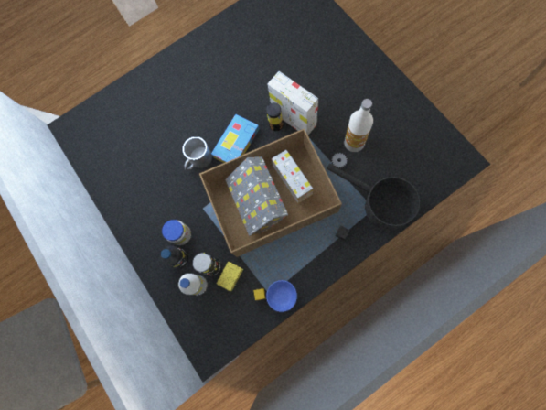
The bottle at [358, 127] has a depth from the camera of 1.27 metres.
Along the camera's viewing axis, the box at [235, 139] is 1.47 metres out.
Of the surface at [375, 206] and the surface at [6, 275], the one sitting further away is the surface at [6, 275].
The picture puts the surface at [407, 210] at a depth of 1.38 metres.
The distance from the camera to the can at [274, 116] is 1.38 metres.
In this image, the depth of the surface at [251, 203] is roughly 1.33 metres.
